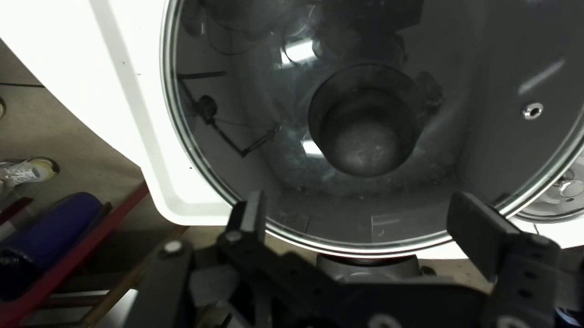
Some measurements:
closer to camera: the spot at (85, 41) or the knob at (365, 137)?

The closer one is the knob at (365, 137).

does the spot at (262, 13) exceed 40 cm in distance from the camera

no

